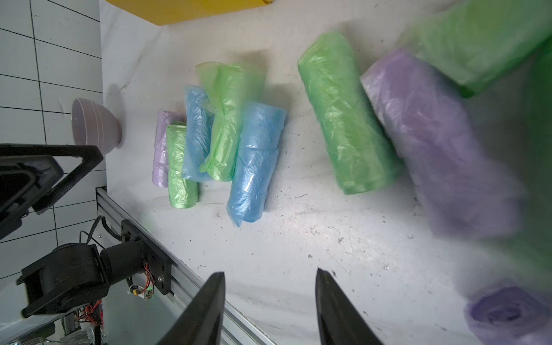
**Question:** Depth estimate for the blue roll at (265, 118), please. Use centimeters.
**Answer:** 16.5 centimeters.

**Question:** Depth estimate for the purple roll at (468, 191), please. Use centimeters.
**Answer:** 9.6 centimeters.

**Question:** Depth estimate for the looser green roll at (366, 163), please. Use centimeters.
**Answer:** 12.2 centimeters.

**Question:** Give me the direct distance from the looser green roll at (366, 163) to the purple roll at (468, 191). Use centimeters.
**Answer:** 4.8 centimeters.

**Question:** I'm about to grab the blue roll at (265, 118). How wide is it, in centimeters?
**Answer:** 3.7 centimeters.

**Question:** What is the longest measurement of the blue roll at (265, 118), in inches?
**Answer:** 4.0 inches.

